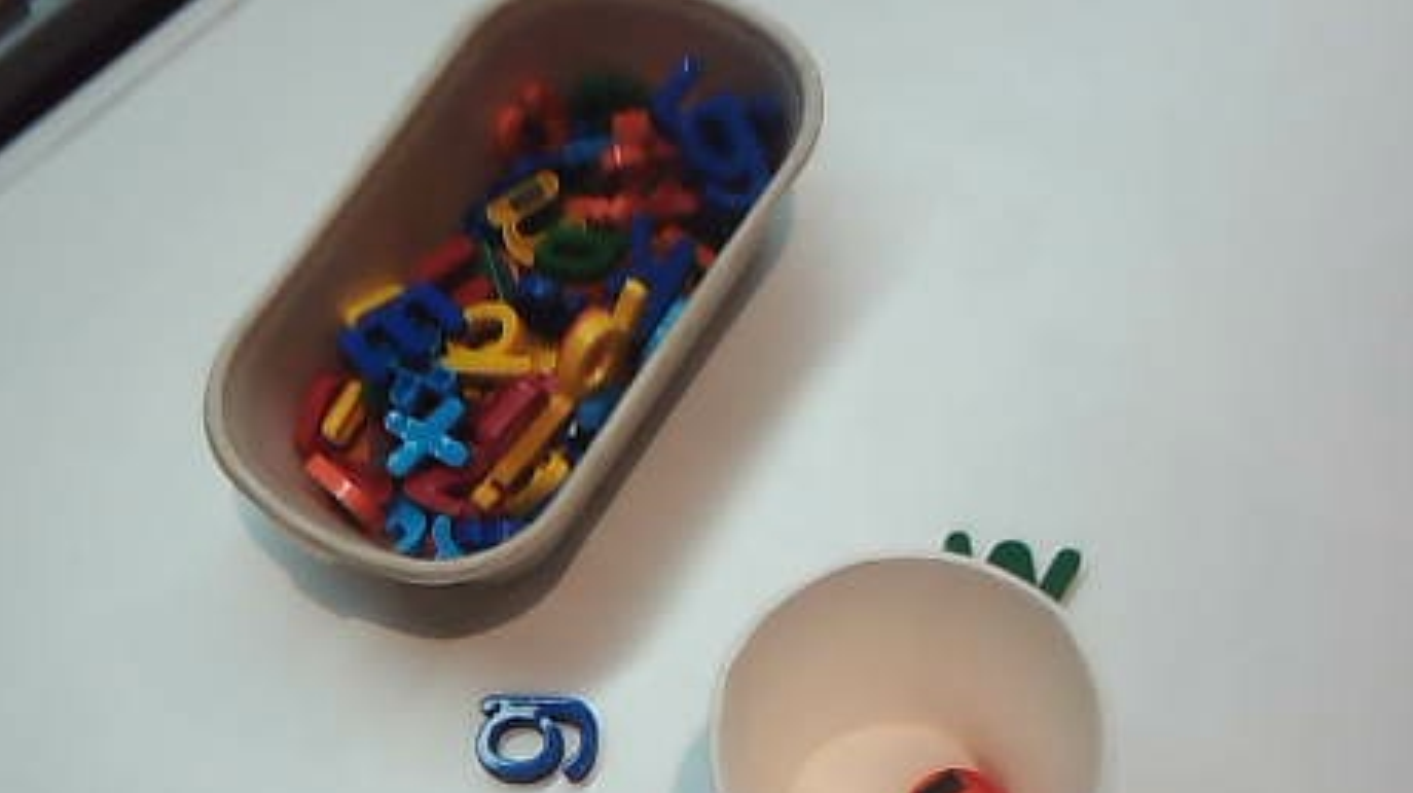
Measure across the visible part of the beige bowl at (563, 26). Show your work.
Actual span ≈ 19.0 cm
Opposite edges: (317, 551), (726, 1)
Apparent span = √((726 - 317)² + (551 - 1)²) = 685 px
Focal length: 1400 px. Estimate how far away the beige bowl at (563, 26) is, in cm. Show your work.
Distance = focal length × actual span / apparent span = 1400 × 19.0 / 685 = 38.8 cm
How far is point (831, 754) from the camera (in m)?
0.35
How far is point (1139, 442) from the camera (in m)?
0.36
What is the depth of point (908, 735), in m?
0.34
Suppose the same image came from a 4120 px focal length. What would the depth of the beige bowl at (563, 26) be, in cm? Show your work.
Distance = focal length × actual span / apparent span = 4120 × 19.0 / 685 = 114.3 cm
